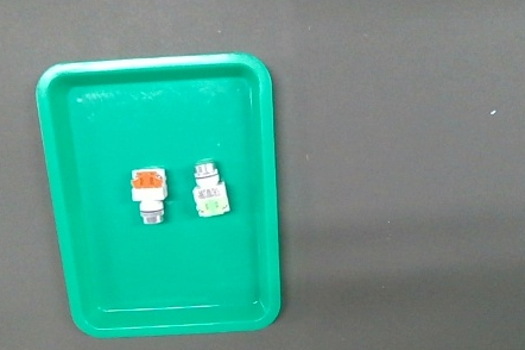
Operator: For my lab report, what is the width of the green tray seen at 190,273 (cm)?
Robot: 26.4 centimeters or so.
